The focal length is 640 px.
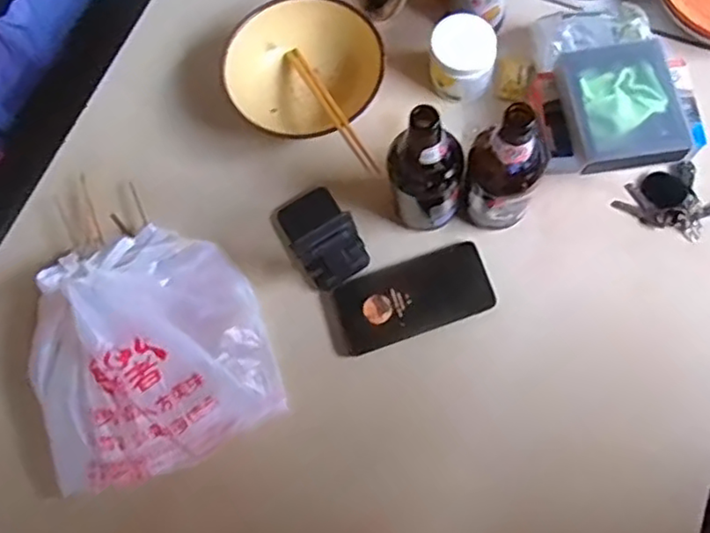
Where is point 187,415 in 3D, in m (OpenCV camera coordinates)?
(-0.156, 0.138, 0.644)

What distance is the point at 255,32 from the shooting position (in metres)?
0.73

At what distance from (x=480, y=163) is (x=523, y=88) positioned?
0.20 metres

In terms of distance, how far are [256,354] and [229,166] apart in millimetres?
223

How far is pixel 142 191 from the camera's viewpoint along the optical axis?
749 millimetres

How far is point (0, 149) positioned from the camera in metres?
1.15

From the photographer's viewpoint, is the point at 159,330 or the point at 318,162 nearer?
the point at 159,330

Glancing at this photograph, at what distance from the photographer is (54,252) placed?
76.6 centimetres

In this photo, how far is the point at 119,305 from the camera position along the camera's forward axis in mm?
631

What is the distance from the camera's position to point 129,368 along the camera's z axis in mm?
634

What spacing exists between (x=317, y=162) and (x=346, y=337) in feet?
0.66

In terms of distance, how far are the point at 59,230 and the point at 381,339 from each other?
0.39 meters

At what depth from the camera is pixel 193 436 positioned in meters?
0.65

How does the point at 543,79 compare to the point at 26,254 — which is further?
the point at 26,254

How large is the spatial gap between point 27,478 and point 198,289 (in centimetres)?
25.6

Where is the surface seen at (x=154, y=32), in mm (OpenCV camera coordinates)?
(-276, -327, 875)

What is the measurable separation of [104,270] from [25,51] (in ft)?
2.16

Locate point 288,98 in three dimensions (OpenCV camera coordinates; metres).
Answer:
(-0.077, -0.200, 0.742)

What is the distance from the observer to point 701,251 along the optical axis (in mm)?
676

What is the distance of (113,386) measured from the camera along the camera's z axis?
0.63m
